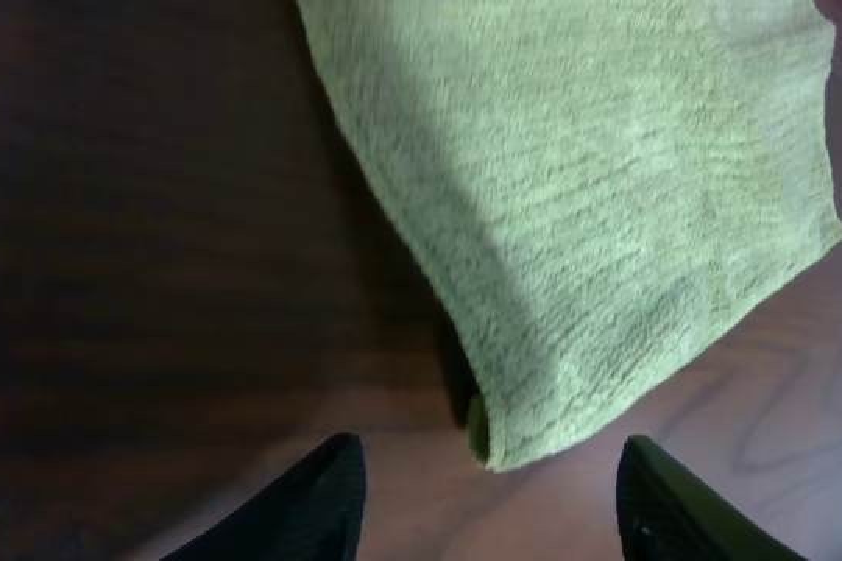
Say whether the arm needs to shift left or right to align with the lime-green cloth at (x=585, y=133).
Right

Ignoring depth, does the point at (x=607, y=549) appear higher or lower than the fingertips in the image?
Lower

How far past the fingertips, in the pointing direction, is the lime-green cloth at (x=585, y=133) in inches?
Roughly 3.5 inches

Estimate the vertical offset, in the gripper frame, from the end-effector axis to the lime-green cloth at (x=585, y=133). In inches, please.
Up by 1.8 inches

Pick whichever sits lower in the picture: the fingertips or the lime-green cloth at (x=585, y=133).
The fingertips

